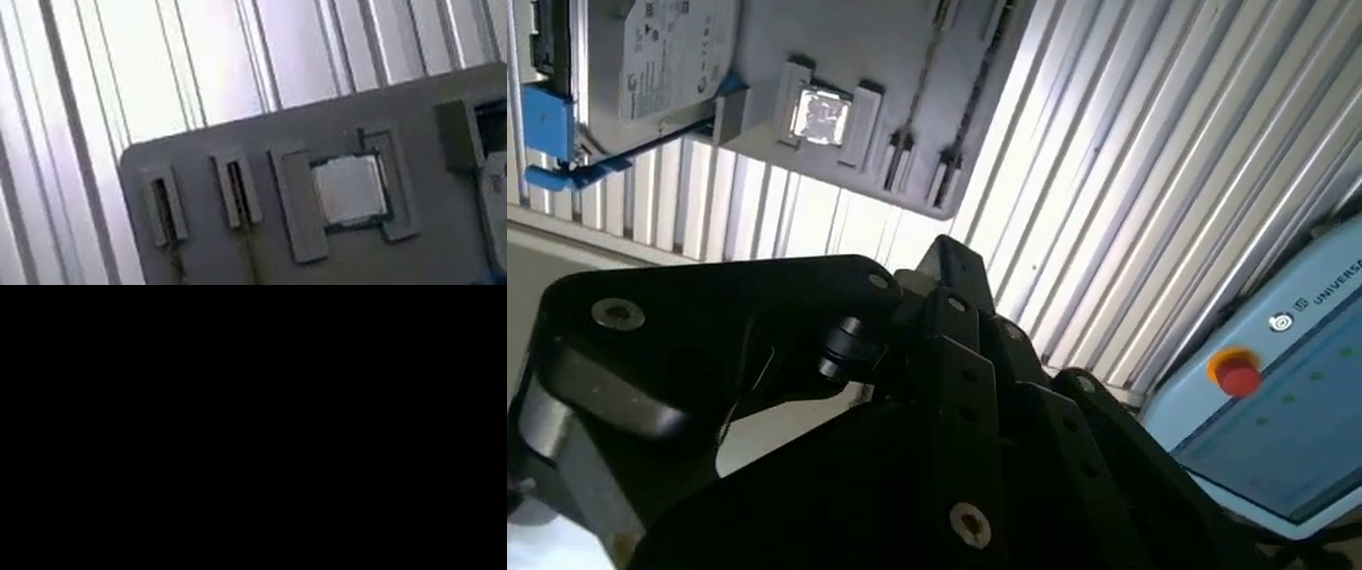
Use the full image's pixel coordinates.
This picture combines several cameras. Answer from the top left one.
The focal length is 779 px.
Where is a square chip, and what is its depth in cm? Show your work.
Position in the image: (345, 189)
Opposite edges: (343, 158), (357, 225)
Apparent size = sqrt((357 - 343)^2 + (225 - 158)^2) = 68 px
Real size: about 3.4 cm
Depth = focal length * real size / apparent size = 779 * 3.4 / 68 = 38.9 cm
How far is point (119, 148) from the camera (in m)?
0.390
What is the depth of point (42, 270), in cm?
38.7
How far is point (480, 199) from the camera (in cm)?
38.5
